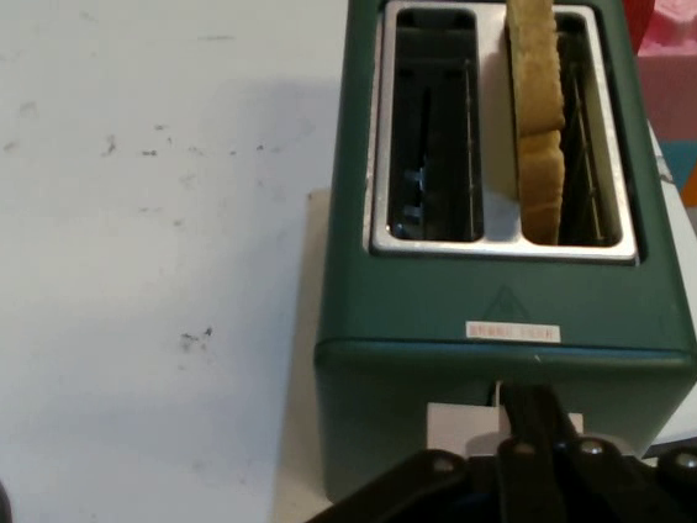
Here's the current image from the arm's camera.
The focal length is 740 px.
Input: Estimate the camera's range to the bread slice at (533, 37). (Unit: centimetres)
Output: 24.6
